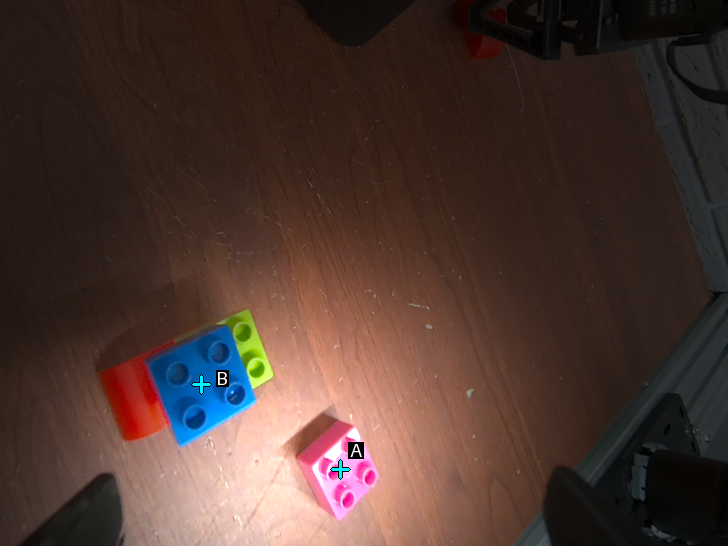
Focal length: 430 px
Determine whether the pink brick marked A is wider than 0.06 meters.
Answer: No
